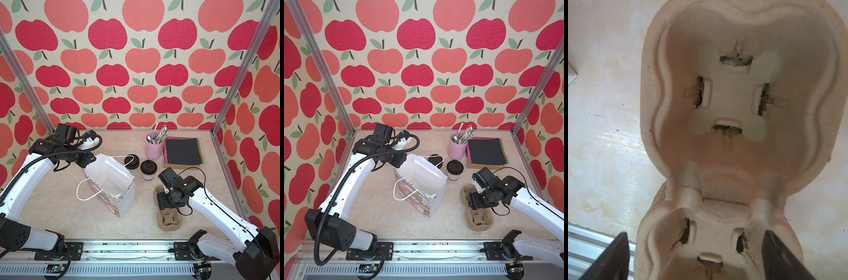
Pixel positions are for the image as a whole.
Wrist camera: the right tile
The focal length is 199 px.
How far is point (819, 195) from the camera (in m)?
0.192
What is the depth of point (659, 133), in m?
0.115
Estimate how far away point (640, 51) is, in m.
0.184
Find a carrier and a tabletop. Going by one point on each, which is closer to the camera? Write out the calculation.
Carrier: at (746, 149), depth ≈ 13.5 cm
Tabletop: at (607, 143), depth ≈ 21.1 cm
Compare the depths: 13.5 < 21.1
Closer: carrier
